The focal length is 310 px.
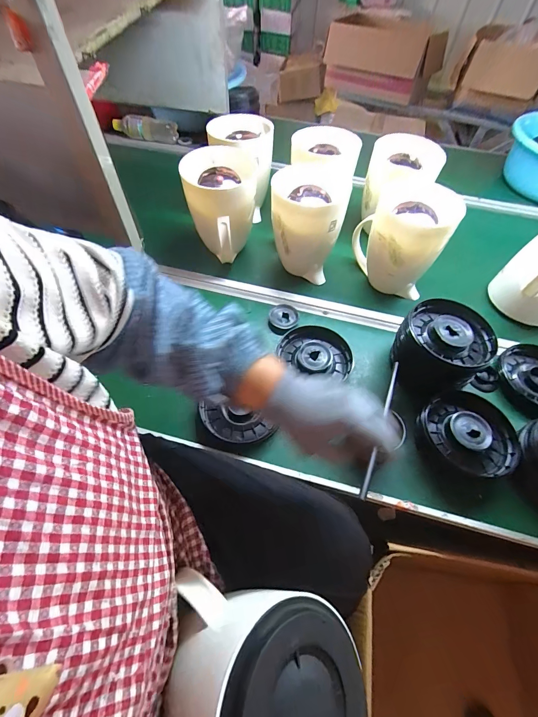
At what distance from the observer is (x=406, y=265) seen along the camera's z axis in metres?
0.617

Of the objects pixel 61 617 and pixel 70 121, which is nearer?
pixel 61 617

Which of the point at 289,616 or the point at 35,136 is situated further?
the point at 35,136

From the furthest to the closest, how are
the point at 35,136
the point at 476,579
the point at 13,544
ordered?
the point at 476,579
the point at 35,136
the point at 13,544

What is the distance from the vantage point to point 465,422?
0.492m

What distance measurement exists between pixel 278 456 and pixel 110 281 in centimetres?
34.8

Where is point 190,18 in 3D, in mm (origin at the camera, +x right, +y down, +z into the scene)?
(-147, -639, 592)

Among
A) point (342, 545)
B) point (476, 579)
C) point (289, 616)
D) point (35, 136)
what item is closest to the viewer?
point (289, 616)

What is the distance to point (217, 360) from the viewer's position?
1.022 feet

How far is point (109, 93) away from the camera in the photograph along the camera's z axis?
2.583 ft

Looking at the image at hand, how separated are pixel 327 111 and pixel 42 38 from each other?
6.212 ft

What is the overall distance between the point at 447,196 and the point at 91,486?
0.674 metres

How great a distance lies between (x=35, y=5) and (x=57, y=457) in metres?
0.491

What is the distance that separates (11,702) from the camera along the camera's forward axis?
0.449 feet

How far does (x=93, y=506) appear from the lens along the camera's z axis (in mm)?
203

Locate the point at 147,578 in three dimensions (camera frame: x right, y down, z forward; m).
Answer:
(-0.090, 0.163, 0.234)

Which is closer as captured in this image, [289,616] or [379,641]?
[289,616]

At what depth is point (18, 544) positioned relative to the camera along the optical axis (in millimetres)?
162

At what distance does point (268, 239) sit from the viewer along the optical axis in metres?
0.753

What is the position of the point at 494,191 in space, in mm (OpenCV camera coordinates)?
(717, -531, 999)

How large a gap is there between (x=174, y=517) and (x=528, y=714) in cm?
82.4

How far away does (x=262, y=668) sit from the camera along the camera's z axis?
235 mm

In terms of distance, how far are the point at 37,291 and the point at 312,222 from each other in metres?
0.475
